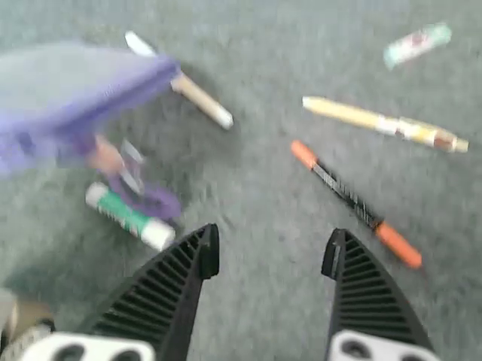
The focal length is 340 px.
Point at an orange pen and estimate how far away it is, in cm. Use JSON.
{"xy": [388, 236], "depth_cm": 26.5}
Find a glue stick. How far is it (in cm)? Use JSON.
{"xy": [158, 235], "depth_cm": 27.1}
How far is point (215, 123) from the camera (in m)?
0.311
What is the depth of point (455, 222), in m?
0.274
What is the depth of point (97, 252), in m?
0.287
